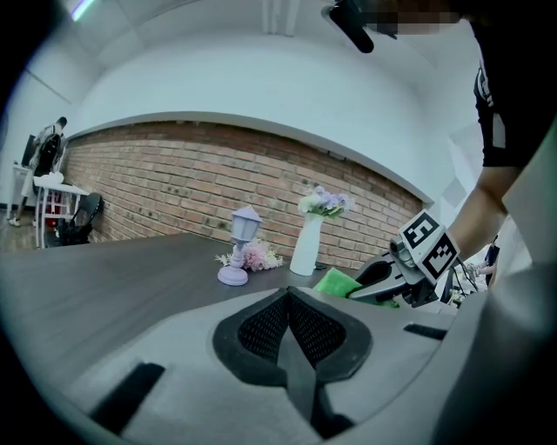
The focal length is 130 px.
Between the cloth at (x=335, y=281) and the spot at (x=177, y=228), the lens is nearest to the cloth at (x=335, y=281).
The spot at (x=230, y=287) appears at a camera distance of 266 mm.
Seen from the camera, the spot at (x=236, y=188) lies at a depth of 688 mm.
The estimated depth of the spot at (x=262, y=315) from the camera is 67 mm.
The spot at (x=359, y=289) and the cloth at (x=335, y=281) are 46 mm apart.
The spot at (x=177, y=228) lies at a distance from the spot at (x=265, y=177) of about 588 mm.
Between the spot at (x=265, y=177) and the spot at (x=359, y=289), the one that lies farther from the camera is the spot at (x=265, y=177).
